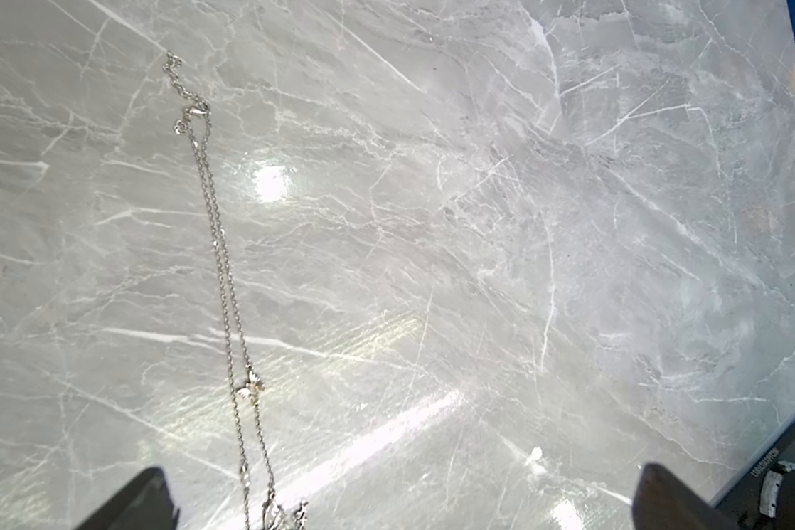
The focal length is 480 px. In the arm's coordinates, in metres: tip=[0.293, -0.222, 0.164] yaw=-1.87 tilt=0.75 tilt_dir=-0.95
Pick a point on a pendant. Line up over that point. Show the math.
Pendant: at (281, 526)
Where the gripper would land: (252, 367)
Error right in the picture ≈ 0.015 m
Error up in the picture ≈ -0.070 m
Picture right, in the arm's axes = (cos(yaw), sin(yaw)) = (cos(-1.87), sin(-1.87)) = (-0.295, -0.956)
Picture up, in the arm's axes = (-sin(yaw), cos(yaw)) = (0.956, -0.295)
Move = error right × picture right + error up × picture up = 0.015 × (-0.295, -0.956) + (-0.070) × (0.956, -0.295) = (-0.071, 0.006) m
Target = tip + move = (0.293, -0.222) + (-0.071, 0.006) = (0.222, -0.216) m
Length of the move = √((-0.071)² + 0.006²) = 0.071 m
Lined up before moving (within 0.02 m)? 0.071 ≥ 0.02, so no
